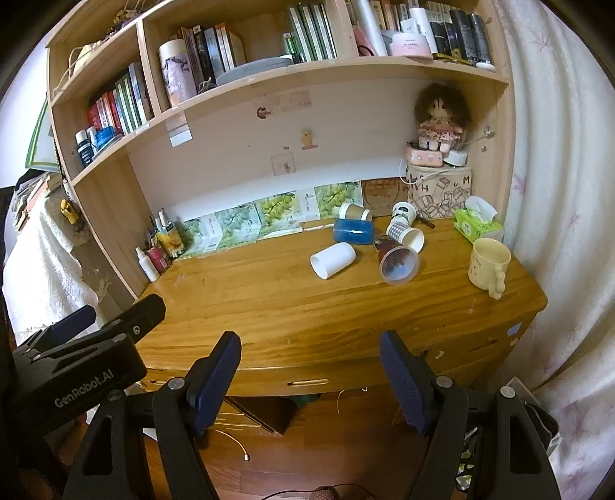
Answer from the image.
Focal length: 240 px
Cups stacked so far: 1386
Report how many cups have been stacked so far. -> 1386 cups
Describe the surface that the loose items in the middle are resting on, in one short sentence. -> They are on a glossy brown wooden desk.
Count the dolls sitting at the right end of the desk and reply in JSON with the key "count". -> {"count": 1}
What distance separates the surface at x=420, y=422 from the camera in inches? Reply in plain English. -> The surface at x=420, y=422 appears at a camera distance of 2.4 in.
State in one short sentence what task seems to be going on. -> A two-fingered gripper seems to be about to pick up or tidy the cups.
